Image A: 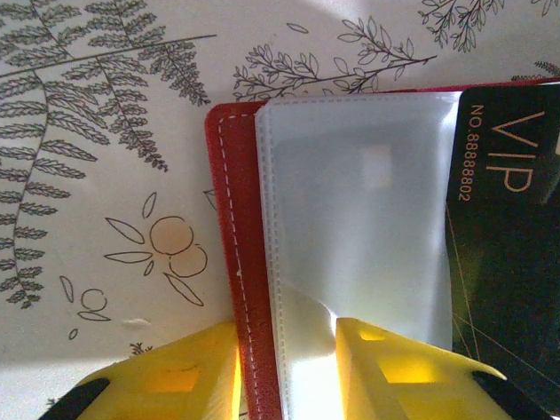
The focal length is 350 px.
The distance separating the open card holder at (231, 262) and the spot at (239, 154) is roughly 26 millimetres.
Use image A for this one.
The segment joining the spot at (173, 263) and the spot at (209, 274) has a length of 10 millimetres.
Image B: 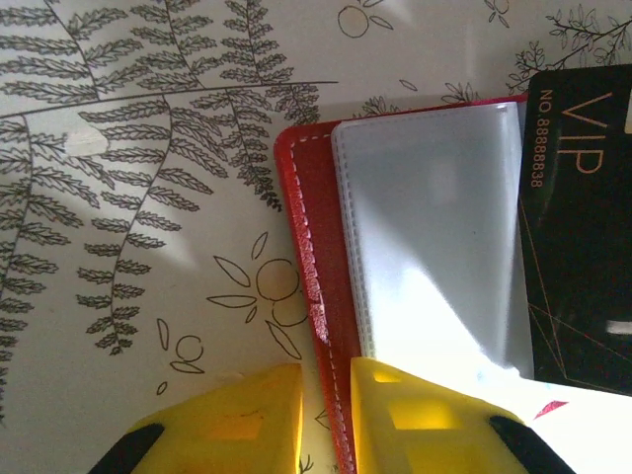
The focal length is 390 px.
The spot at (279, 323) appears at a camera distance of 92 millimetres.
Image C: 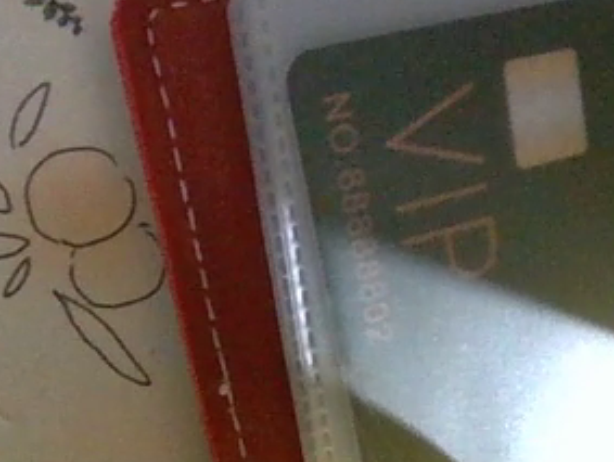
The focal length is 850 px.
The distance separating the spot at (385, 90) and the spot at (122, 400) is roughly 42 millimetres.
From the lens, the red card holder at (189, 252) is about 83 millimetres away.
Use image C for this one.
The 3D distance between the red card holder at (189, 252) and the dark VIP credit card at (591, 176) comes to 43 millimetres.
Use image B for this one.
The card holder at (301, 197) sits 86 millimetres from the camera.
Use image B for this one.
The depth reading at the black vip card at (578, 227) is 99 millimetres.
